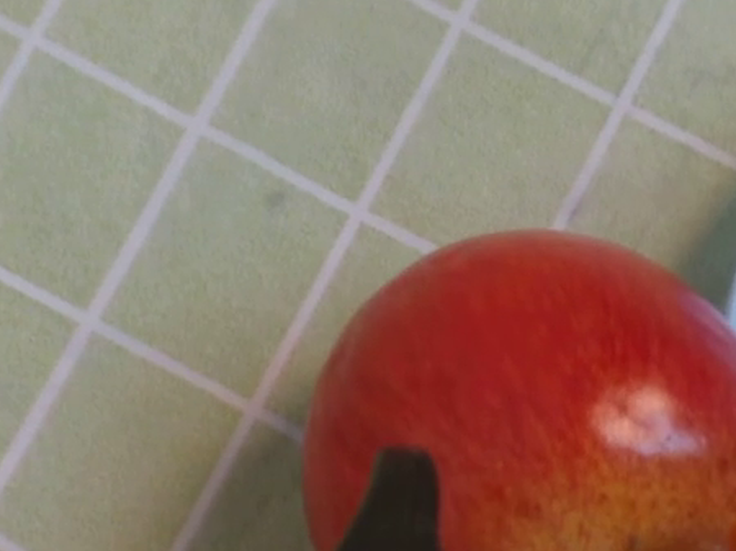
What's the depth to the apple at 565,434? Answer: 135 millimetres.
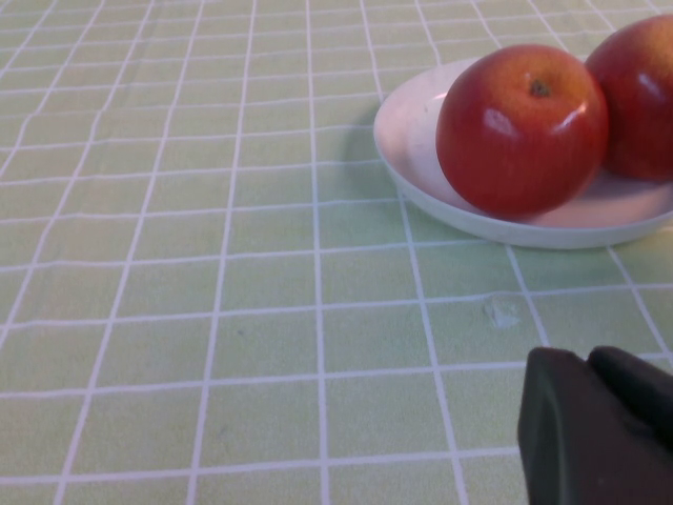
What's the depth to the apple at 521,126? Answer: 279 millimetres.
